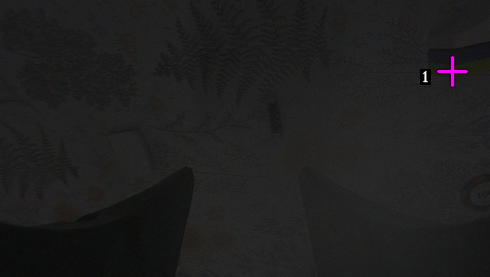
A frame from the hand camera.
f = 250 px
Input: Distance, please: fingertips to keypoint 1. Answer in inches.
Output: 6.6
